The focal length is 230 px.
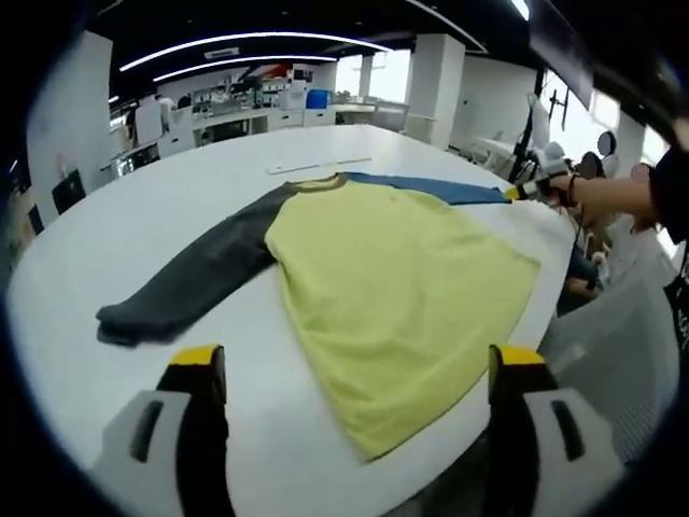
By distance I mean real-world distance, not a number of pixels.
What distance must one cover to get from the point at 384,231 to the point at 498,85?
550.5 cm

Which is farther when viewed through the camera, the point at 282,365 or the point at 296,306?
the point at 296,306

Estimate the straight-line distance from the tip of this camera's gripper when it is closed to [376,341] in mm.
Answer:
80

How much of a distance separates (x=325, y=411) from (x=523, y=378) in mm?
141

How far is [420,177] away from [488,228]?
0.24 meters

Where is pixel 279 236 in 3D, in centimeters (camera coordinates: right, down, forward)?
(-10.0, -2.3, 29.1)

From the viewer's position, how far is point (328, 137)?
2.745 feet

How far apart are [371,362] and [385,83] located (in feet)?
21.49

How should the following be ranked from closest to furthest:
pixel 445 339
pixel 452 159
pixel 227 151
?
pixel 445 339
pixel 227 151
pixel 452 159

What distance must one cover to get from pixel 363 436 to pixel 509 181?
1113mm

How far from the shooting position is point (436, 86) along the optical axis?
3.29 meters

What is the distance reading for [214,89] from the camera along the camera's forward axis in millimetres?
4006

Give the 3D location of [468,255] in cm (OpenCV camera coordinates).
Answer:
(16.8, 0.3, 30.6)

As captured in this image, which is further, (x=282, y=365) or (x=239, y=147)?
(x=239, y=147)

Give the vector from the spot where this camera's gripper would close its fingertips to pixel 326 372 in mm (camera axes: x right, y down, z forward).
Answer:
(-20, 48, 45)

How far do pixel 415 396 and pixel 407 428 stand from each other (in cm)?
2.9

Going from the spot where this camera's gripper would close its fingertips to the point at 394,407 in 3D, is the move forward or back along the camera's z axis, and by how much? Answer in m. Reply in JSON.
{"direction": "forward", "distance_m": 0.023}

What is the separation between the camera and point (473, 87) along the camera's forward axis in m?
3.64

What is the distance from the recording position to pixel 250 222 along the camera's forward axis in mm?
320

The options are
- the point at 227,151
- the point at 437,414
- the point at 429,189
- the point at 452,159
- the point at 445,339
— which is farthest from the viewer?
the point at 452,159

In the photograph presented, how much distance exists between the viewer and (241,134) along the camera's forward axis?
8.777 feet

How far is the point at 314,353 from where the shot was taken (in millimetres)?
182

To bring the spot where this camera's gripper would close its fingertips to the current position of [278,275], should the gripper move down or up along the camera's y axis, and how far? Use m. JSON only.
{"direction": "up", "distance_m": 0.026}

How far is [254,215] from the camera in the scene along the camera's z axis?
0.33m

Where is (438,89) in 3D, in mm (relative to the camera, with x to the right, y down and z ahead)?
(1605, -3122, 3292)

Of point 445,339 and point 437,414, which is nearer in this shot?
point 437,414

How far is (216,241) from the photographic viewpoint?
11.01 inches
